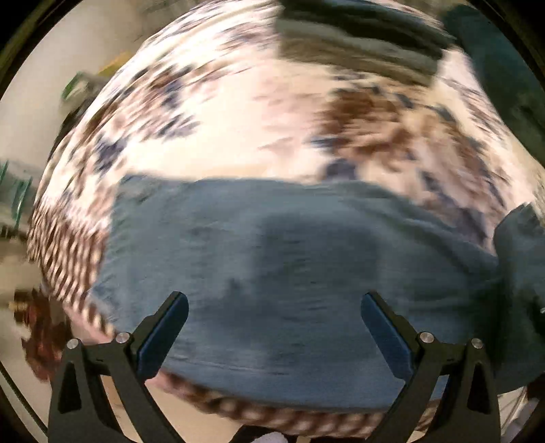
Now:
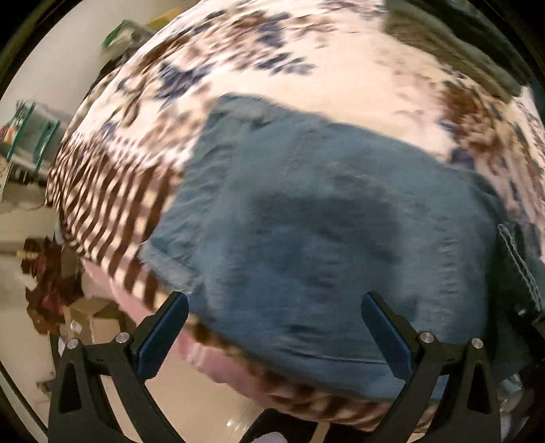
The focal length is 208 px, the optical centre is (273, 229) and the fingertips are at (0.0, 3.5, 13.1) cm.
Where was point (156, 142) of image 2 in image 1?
[96, 211]
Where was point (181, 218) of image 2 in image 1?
[106, 272]
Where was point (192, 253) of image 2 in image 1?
[114, 294]
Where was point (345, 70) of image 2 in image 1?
[223, 118]
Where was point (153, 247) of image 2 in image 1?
[95, 293]
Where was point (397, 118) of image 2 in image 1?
[260, 154]
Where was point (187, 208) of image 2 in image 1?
[110, 264]
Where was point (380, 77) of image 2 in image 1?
[255, 114]
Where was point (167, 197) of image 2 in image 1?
[104, 255]
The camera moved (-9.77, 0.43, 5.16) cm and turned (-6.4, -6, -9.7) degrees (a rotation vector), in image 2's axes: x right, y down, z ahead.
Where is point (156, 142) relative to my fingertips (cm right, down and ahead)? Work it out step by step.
Match in image 1: (96, 211)
Lens distortion: too large to triangulate
Estimated depth: about 19.6 cm
Right of the camera: about -13.4 cm
Down from the camera: about -10.0 cm
From the fingertips = (right, down, depth) - fingertips = (-13.4, -10.0, 19.6) - (0.0, 3.5, 13.1) = (-13.4, -13.5, 6.5) cm
Is that point where the fingertips would close? no
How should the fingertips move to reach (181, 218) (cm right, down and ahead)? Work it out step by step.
Match in image 1: (106, 272)
Lens distortion: too large to triangulate
Estimated depth: about 14.0 cm
Right of the camera: about -6.7 cm
Down from the camera: about -0.8 cm
From the fingertips = (right, down, depth) - fingertips = (-6.7, -0.8, 14.0) - (0.0, 3.5, 13.1) = (-6.7, -4.3, 0.9) cm
Is that point where the fingertips would close? no
